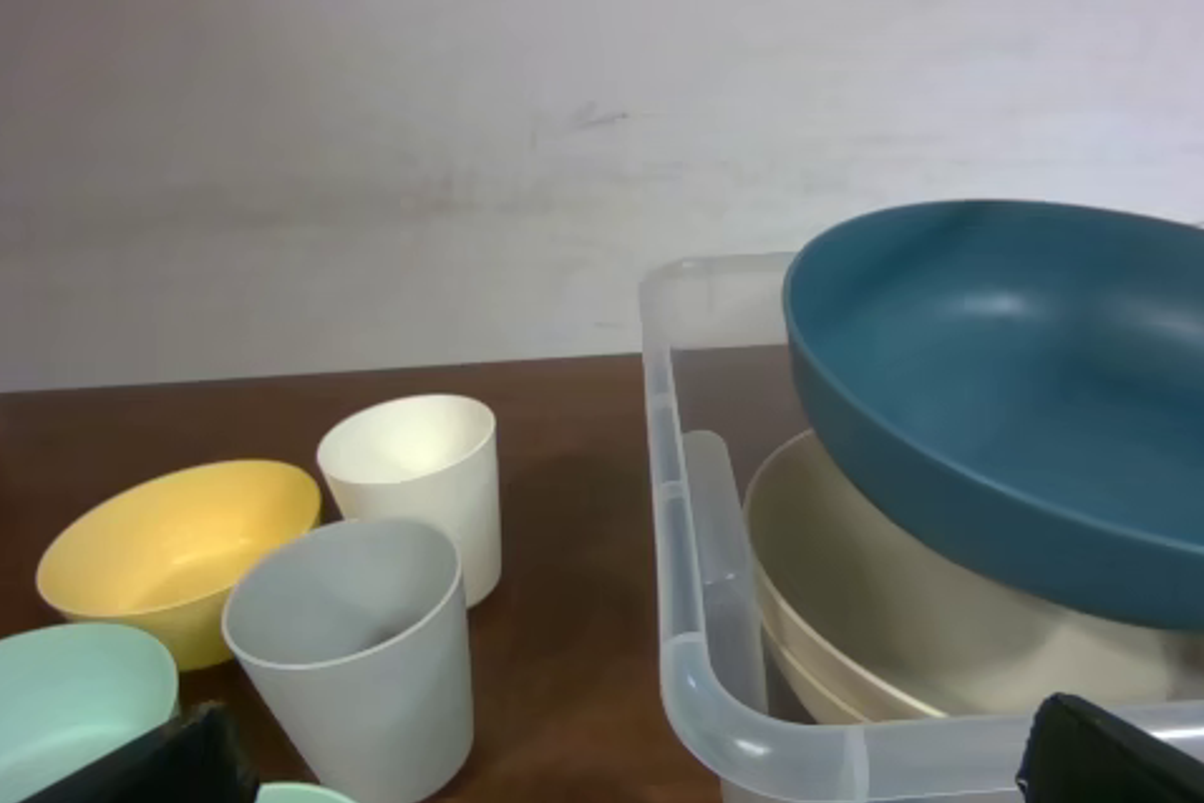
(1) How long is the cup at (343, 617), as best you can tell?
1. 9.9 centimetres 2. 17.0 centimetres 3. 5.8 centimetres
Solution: 1.
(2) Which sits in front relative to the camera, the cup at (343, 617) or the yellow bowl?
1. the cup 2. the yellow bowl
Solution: 1.
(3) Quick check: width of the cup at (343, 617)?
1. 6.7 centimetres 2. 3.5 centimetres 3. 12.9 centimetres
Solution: 1.
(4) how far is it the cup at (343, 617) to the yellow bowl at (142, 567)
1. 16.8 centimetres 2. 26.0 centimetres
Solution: 1.
